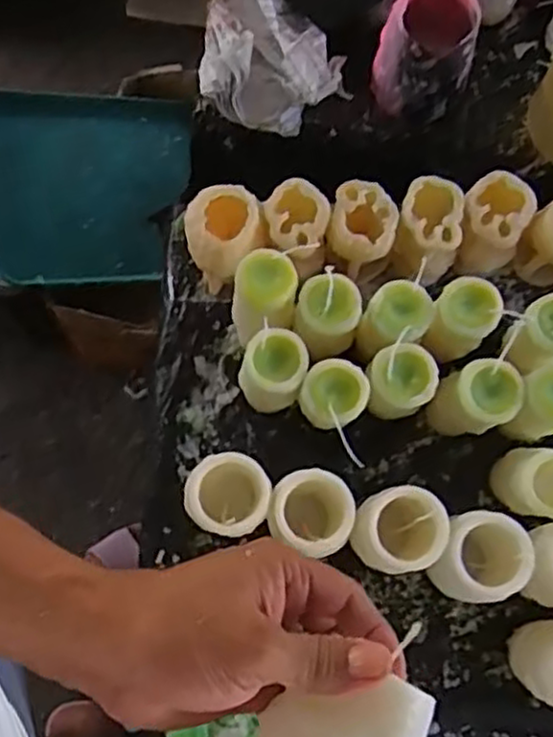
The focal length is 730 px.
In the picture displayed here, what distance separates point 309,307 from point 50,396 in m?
1.00

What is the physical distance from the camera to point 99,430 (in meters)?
1.45

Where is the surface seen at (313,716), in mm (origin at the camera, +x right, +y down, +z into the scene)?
(16, 152, 321)

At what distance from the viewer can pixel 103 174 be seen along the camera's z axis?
130.0cm

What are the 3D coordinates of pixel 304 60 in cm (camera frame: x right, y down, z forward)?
(2.8, -31.5, 74.0)

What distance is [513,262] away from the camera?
72.2cm

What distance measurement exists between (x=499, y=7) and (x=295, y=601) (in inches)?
28.46

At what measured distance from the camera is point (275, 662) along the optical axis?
0.990 ft

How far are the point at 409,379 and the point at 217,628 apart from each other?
0.33m

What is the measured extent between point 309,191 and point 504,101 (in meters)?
0.29

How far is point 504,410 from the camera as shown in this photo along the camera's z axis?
58.2cm

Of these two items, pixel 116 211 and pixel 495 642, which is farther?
pixel 116 211

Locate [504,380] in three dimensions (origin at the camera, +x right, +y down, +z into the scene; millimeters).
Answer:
(184, 10, 590)

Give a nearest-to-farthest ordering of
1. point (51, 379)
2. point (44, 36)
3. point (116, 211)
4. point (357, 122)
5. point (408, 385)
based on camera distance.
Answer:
1. point (408, 385)
2. point (357, 122)
3. point (116, 211)
4. point (51, 379)
5. point (44, 36)

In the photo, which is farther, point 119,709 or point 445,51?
point 445,51

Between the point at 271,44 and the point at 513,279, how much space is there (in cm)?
36.6

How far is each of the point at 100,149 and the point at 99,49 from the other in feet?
1.86

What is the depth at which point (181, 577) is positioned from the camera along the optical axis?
31.7cm

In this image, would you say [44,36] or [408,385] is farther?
[44,36]

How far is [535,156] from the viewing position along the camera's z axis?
30.37 inches

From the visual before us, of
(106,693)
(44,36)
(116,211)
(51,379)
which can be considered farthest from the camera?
(44,36)

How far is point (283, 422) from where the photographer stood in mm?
680

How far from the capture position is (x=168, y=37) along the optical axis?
1689 millimetres
